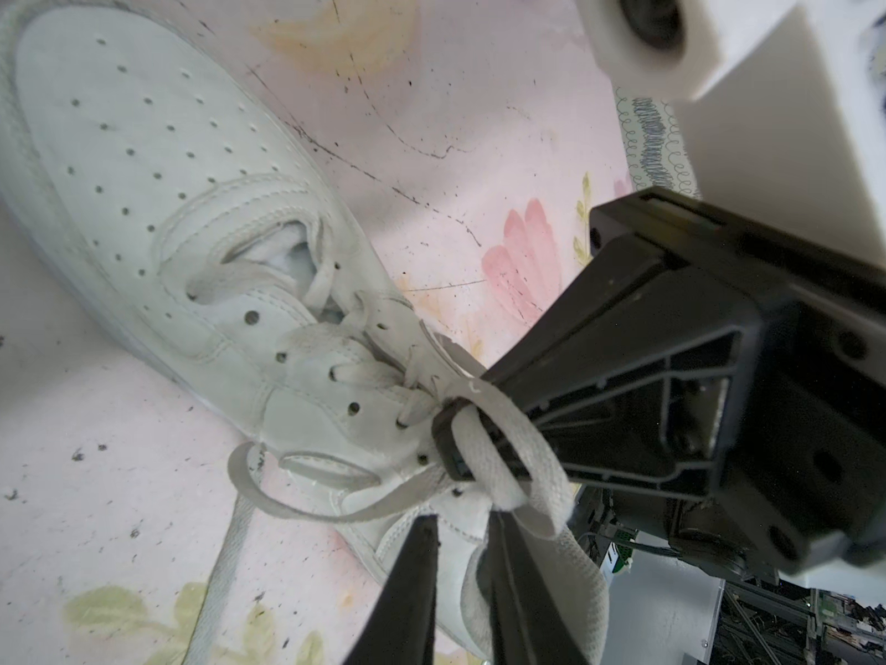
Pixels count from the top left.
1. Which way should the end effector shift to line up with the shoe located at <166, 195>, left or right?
left
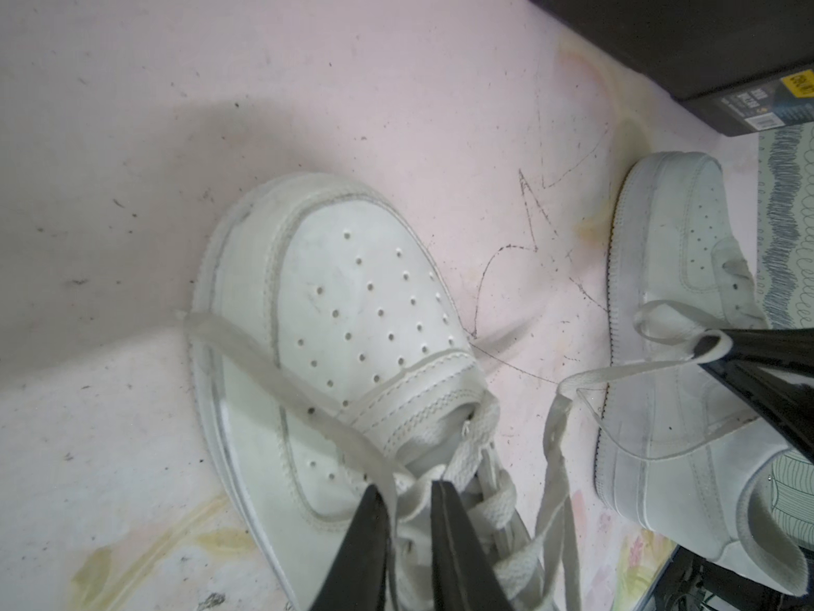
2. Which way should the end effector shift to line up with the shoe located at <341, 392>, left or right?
left
